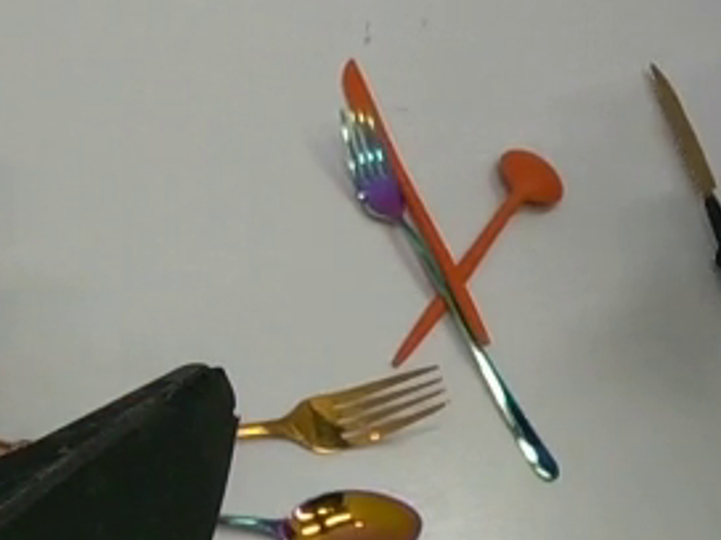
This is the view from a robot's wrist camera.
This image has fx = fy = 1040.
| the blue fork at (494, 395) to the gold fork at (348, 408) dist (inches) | 3.0 |
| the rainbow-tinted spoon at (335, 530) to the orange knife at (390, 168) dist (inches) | 8.0 |
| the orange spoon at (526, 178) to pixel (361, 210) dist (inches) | 3.9 |
